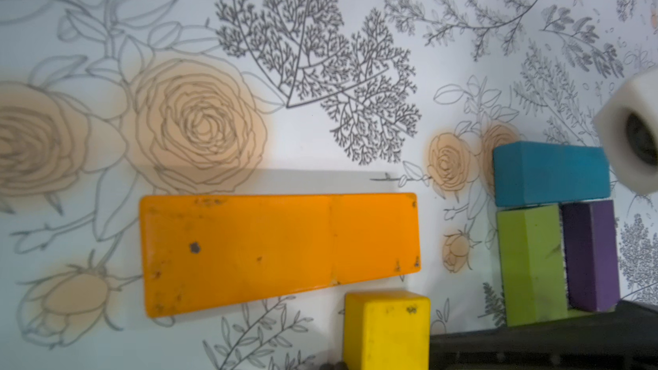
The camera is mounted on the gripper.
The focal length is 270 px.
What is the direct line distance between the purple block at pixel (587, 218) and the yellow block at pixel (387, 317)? That's roughly 15.1 cm.
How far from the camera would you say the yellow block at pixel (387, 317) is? Estimated at 8.9 cm.
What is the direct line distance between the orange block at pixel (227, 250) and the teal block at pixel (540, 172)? They're about 14.8 cm apart.
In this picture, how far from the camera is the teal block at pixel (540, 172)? 13.2 cm, roughly.
